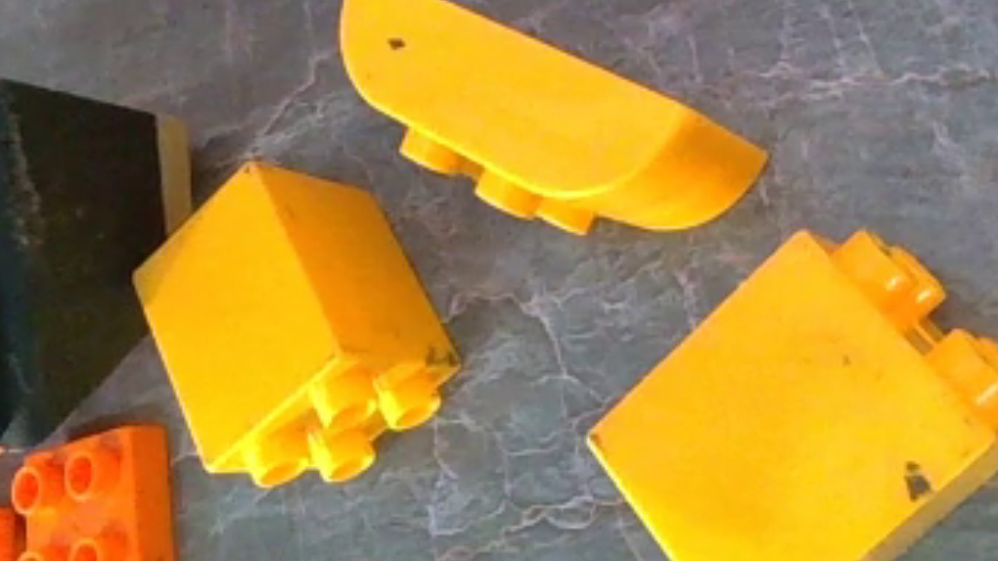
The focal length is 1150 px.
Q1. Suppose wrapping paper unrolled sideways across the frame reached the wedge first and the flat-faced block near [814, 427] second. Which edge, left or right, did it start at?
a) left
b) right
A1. a

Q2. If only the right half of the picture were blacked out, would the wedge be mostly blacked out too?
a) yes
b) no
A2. b

